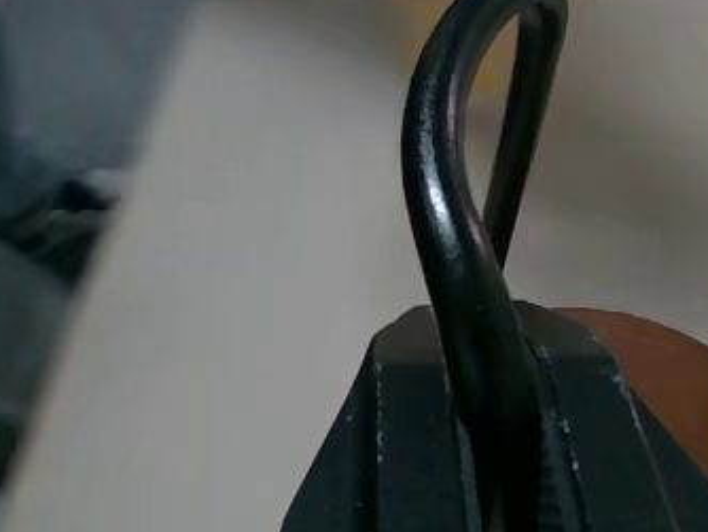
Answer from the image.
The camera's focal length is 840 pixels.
Would you say the spot at pixel (249, 7) is behind the spot at pixel (384, 528), depth-wise, from the camera's view? Answer yes or no.
yes
How big is the depth gap between the spot at pixel (232, 22) and the spot at pixel (401, 340)?
approx. 27.4 centimetres
Need depth of the spot at pixel (429, 71) from the camera.
approx. 7.9 centimetres
Which one is more distant from the lens: the spot at pixel (537, 20) or the spot at pixel (206, 60)?
the spot at pixel (206, 60)
